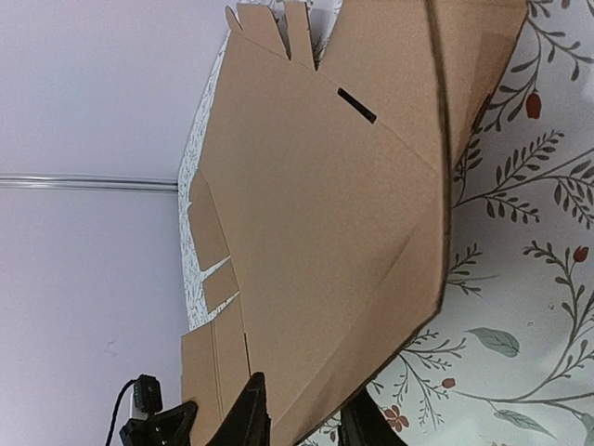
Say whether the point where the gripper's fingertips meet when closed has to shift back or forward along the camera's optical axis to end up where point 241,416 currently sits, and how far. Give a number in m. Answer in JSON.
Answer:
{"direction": "back", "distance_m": 0.027}

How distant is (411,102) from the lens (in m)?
0.14

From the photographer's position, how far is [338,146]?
0.614 ft

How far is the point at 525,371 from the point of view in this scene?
0.316 feet

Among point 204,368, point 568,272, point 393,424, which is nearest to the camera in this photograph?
point 568,272

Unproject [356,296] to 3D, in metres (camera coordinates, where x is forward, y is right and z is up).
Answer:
(0.164, 0.031, -0.040)

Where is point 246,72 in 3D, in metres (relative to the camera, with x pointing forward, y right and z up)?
(0.354, -0.063, 0.182)

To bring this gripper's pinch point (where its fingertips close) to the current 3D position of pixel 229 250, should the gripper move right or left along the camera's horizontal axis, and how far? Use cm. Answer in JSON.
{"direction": "left", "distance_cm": 7.9}

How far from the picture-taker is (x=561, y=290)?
8.8 centimetres

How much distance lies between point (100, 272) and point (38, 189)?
32.2cm

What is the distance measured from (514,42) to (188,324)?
2.531 ft

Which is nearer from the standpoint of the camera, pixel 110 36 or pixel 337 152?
pixel 337 152

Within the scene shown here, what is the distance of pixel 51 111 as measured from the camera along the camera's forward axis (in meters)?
0.52

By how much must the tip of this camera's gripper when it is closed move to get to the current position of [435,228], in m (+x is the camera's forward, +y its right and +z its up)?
(0.029, 0.055, 0.050)

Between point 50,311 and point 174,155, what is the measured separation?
52.2cm

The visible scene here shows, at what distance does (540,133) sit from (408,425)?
0.16 metres

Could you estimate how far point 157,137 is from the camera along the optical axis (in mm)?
708

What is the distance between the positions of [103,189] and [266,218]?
0.75 m

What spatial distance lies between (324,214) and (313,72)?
0.11m

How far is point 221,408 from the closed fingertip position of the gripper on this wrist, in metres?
0.25

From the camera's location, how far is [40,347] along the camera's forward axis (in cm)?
53.6

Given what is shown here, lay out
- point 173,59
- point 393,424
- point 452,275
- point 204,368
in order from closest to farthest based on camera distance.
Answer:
point 452,275, point 393,424, point 204,368, point 173,59

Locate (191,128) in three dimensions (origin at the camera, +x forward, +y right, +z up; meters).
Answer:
(0.709, -0.256, 0.222)

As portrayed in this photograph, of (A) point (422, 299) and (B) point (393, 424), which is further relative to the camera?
(B) point (393, 424)

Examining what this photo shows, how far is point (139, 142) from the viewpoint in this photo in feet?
2.31

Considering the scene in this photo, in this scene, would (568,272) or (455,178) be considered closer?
(568,272)

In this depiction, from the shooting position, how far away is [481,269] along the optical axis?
0.12m
